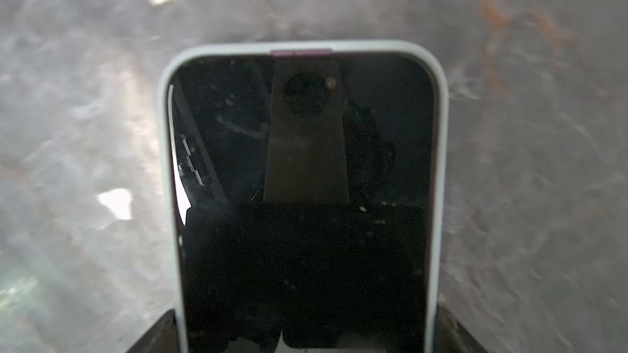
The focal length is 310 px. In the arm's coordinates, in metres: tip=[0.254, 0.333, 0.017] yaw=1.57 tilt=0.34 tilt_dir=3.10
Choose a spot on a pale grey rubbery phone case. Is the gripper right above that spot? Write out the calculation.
Pale grey rubbery phone case: pixel (358, 46)
Going straight down, the gripper lands at: (300, 325)
Offset right in the image ≈ 0.016 m
Offset up in the image ≈ 0.078 m
Image right, in the arm's axes = (cos(yaw), sin(yaw)) = (cos(1.57), sin(1.57)) = (0.001, 1.000)
Image up, in the arm's axes = (-sin(yaw), cos(yaw)) = (-1.000, 0.001)
Move = offset right * image right + offset up * image up = 0.016 * (0.001, 1.000) + 0.078 * (-1.000, 0.001) = (-0.078, 0.016) m
New position = tip + move = (0.254, 0.333) + (-0.078, 0.016) = (0.176, 0.349) m
Length of the move = sqrt((-0.078)^2 + 0.016^2) = 0.080 m
Lined up (within 0.02 m)? 0.080 >= 0.02, so no
